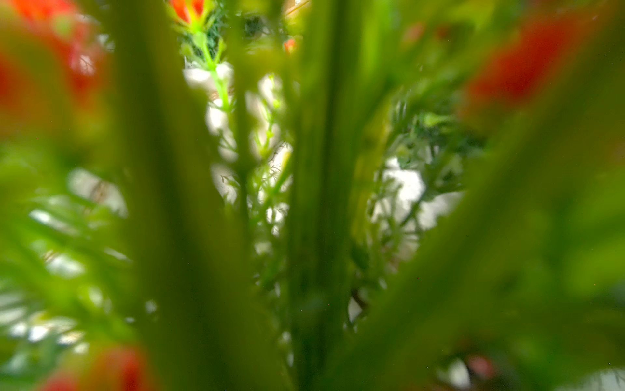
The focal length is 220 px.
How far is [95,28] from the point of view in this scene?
0.226ft

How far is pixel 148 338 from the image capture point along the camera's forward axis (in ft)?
0.225

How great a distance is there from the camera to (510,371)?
8.4cm

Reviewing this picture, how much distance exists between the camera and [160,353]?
6.9cm

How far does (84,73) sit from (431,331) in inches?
7.50

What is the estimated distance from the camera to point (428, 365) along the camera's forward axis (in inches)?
2.95

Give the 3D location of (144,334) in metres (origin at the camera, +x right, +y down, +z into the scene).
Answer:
(-0.051, 0.042, 0.069)

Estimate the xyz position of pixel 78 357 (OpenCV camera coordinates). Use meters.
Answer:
(-0.082, 0.056, 0.080)

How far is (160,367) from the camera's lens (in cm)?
6.9

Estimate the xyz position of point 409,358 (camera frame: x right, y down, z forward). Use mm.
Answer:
(36, 53, 75)

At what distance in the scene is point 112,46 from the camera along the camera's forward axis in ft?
0.229

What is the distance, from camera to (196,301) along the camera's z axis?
0.228 feet

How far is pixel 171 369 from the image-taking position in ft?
0.220

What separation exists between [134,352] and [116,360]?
0.047 feet
